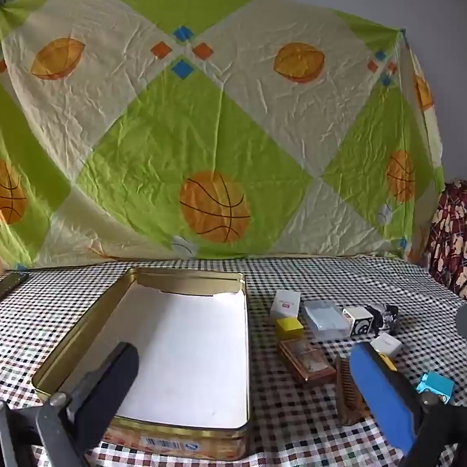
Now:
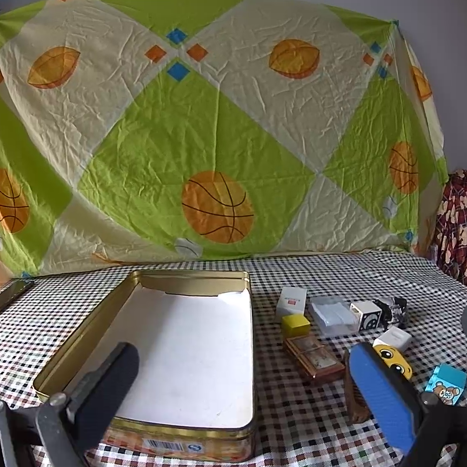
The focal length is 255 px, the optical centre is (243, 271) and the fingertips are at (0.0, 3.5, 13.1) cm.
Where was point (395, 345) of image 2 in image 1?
[386, 351]
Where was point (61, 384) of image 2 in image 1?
[57, 381]
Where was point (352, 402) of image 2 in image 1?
[342, 405]
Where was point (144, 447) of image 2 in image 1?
[141, 445]
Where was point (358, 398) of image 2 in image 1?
[349, 402]
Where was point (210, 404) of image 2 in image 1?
[205, 403]
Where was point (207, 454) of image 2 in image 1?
[203, 452]
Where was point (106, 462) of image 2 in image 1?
[104, 459]
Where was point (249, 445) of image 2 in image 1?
[243, 445]
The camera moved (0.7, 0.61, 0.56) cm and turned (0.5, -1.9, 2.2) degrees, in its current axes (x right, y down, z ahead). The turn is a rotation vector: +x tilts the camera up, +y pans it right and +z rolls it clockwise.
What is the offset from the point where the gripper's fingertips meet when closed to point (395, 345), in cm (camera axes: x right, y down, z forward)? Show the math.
In image 1: (386, 351)
Lens distortion: too large to triangulate
Depth by eye ≈ 26.5 cm
Right of the camera ≈ 18.9 cm
Down from the camera ≈ 9.1 cm
Offset = (right, down, depth) − fingertips = (18.9, 9.1, 26.5) − (0.0, 3.5, 13.1) = (18.9, 5.6, 13.4) cm
Would the fingertips close on that exact spot? no
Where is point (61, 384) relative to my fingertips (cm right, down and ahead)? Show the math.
In image 1: (57, 381)
Lens distortion: too large to triangulate
Depth by eye ≈ 19.1 cm
Right of the camera ≈ -18.5 cm
Down from the camera ≈ 11.4 cm
Offset = (right, down, depth) − fingertips = (-18.5, 11.4, 19.1) − (0.0, 3.5, 13.1) = (-18.5, 7.9, 6.0) cm
Would the fingertips close on that exact spot? no
